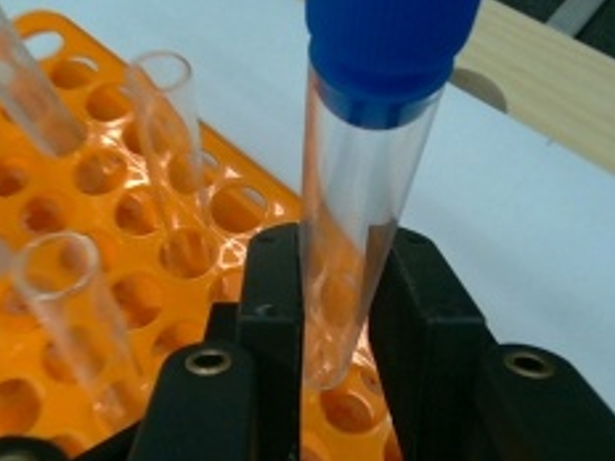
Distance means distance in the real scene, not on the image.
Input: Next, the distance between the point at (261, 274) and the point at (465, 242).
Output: 6.7 inches
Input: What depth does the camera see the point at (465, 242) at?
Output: 9.5 inches
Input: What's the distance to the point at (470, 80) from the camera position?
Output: 12.5 inches
